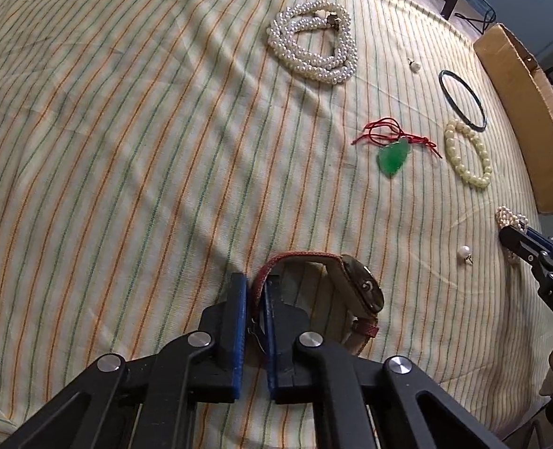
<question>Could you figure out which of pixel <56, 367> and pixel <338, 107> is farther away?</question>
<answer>pixel <338, 107></answer>
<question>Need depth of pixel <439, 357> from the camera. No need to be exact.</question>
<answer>147 mm</answer>
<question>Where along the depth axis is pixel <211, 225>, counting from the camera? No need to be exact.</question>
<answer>124 mm</answer>
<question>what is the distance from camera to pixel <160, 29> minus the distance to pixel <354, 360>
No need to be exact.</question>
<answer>61 mm</answer>
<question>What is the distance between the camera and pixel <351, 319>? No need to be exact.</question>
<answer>136 mm</answer>
